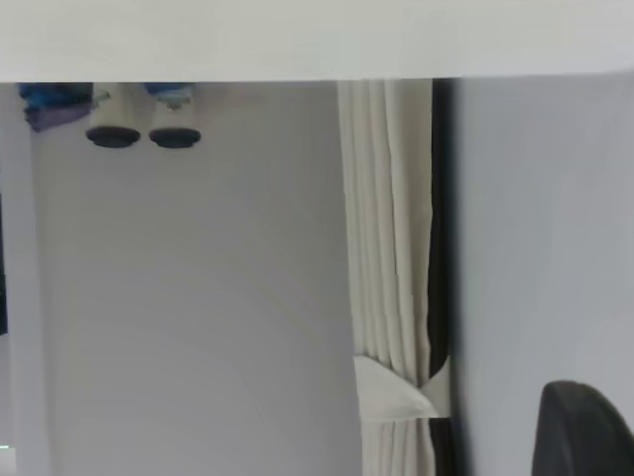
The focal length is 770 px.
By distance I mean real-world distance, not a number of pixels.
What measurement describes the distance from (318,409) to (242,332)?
0.21 meters

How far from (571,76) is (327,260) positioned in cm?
78.3

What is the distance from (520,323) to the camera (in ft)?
3.17

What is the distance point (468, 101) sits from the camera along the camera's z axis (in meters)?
1.10

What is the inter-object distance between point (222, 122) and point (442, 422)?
0.70 m

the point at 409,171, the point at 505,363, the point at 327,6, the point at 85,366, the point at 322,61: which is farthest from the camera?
the point at 85,366

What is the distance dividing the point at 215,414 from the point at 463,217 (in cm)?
62.1

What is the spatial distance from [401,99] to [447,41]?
2.513 feet

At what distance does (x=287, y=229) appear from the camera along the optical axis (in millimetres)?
1499

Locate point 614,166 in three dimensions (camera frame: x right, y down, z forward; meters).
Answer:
(0.269, -0.065, 0.705)

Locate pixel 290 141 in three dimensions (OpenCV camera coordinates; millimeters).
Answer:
(-52, -189, 1516)

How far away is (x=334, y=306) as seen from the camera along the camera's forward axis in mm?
1488

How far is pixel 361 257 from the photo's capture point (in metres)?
1.34

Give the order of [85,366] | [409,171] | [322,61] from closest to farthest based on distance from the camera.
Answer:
1. [322,61]
2. [409,171]
3. [85,366]

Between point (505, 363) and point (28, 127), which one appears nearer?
point (505, 363)

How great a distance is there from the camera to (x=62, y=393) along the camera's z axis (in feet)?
4.74

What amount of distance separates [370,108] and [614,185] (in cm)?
64.0

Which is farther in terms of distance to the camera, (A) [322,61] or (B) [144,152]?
(B) [144,152]

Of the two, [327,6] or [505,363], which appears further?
[505,363]

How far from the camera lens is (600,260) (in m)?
0.74

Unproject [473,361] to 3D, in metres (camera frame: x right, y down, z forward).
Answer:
(0.240, 0.189, 1.176)

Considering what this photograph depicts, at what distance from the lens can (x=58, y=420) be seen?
1.44 metres

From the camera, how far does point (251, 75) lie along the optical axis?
0.60 m
